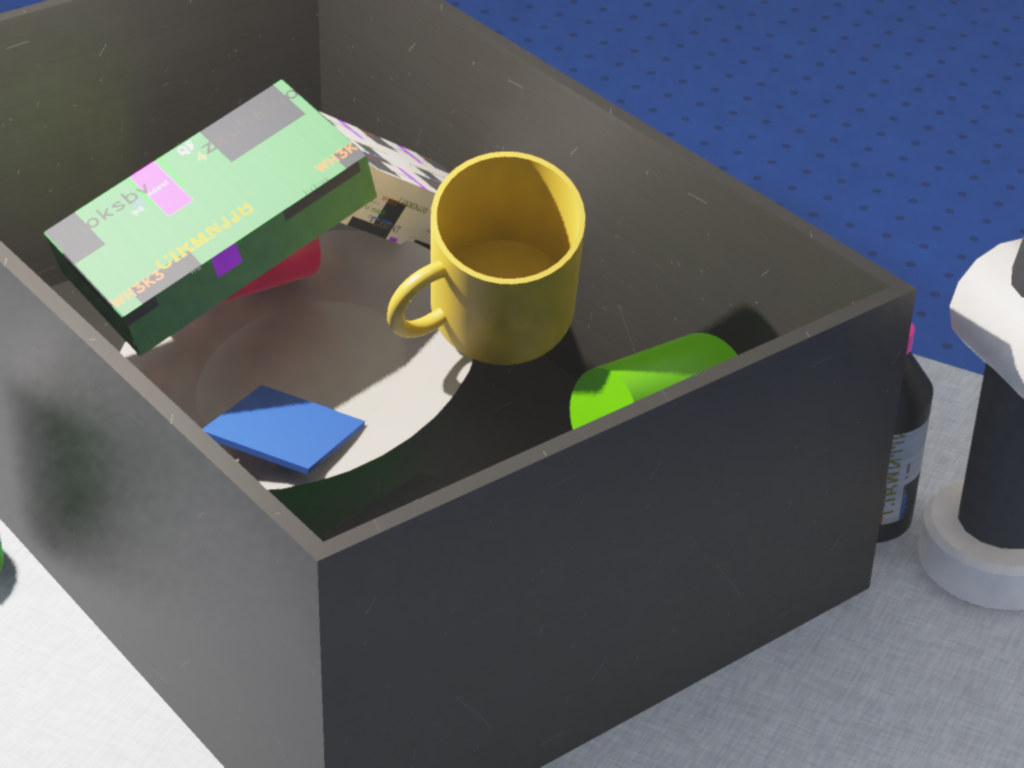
Q: Find the distance between the tile at (284,429) and the camera. I need it in m. A rough figure will do.
A: 1.3
Q: For this image, determine the depth of the mug at (501,240). I need it in m. A rough figure will do.
A: 1.3
Q: Which of the two, the box at (211,216) or point (350,48), is further from the camera?
A: point (350,48)
Q: I'd like the distance from the camera to point (725,752). I need it in m. A rough figure will do.
A: 1.2
Q: What's the depth to point (1015,493)? I need it in m. A rough figure will do.
A: 1.3
